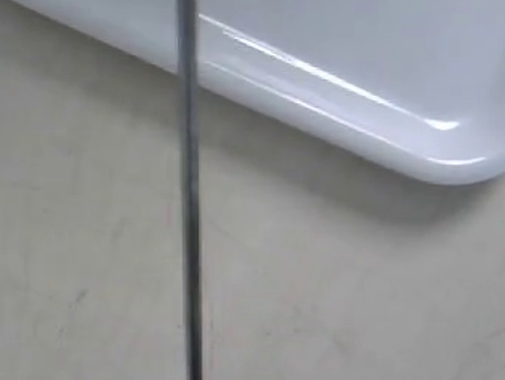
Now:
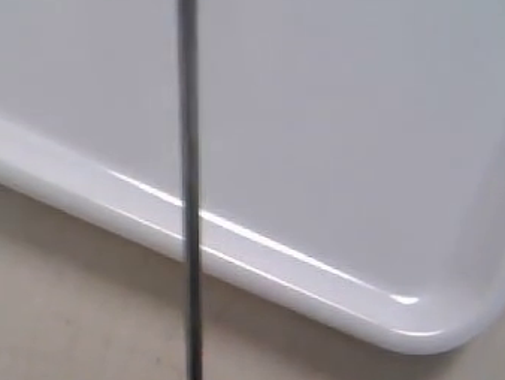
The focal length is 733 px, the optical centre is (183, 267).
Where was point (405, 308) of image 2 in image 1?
[441, 134]
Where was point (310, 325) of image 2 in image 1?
[333, 155]
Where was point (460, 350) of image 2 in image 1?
[500, 178]
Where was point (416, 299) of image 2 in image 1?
[453, 125]
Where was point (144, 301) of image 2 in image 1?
[151, 129]
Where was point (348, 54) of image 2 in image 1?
out of view
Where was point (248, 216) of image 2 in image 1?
[268, 31]
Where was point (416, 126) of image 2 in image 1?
out of view
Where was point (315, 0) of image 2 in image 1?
out of view
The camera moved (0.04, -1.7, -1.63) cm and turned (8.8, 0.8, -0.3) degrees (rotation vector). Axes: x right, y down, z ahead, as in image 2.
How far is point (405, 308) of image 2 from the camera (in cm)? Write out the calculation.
Match in image 1: (441, 134)
Lens distortion: small
With the camera's turn undone = (441, 134) rotated by (-8.8, -0.8, 0.3) degrees = (426, 250)
Parallax in y = 250 - 308 = -58 px
Pixels from centre = 250 - 267 = -17 px
Depth = (focal length * move down - pixels from centre * move ahead) / parallax = (733 * (-1.7) - (-17) * (-1.63)) / (-58) = (-1246.1 - 27.71) / (-58) = -1273.81 / (-58) = 22.0 cm
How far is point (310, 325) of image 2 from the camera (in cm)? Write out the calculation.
Match in image 1: (333, 155)
Lens distortion: small
With the camera's turn undone = (333, 155) rotated by (-8.8, -0.8, 0.3) degrees = (321, 269)
Parallax in y = 269 - 325 = -56 px
Pixels from centre = 269 - 267 = 2 px
Depth = (focal length * move down - pixels from centre * move ahead) / parallax = (733 * (-1.7) - 2 * (-1.63)) / (-56) = (-1246.1 - (-3.26)) / (-56) = -1242.84 / (-56) = 22.2 cm
